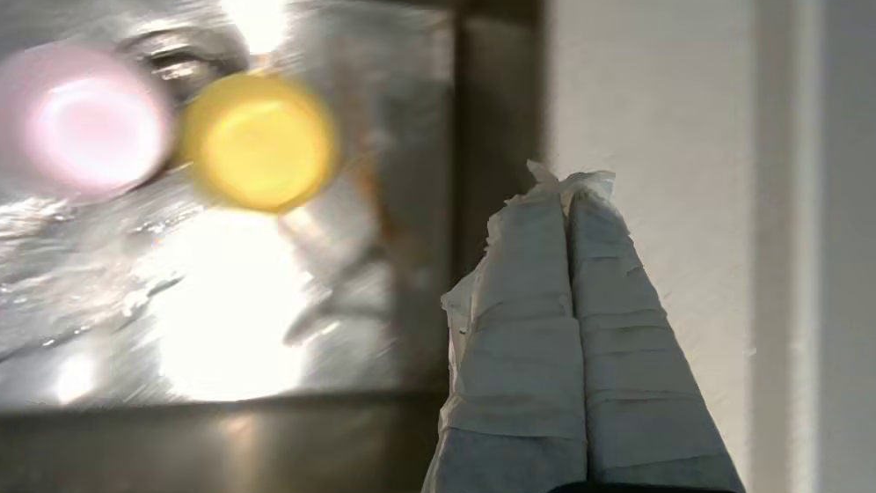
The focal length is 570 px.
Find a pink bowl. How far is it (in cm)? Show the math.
Location: (78, 106)
Opposite edges: (32, 175), (124, 60)
Size in the image = √((124 − 32)² + (175 − 60)²) = 147 px
Actual size ≈ 12.1 cm
Depth = focal length × actual size ÷ size in the image = 570 × 12.1 ÷ 147 = 46.9 cm
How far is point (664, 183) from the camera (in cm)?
38.9
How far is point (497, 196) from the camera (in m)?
0.453
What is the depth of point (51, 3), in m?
0.457
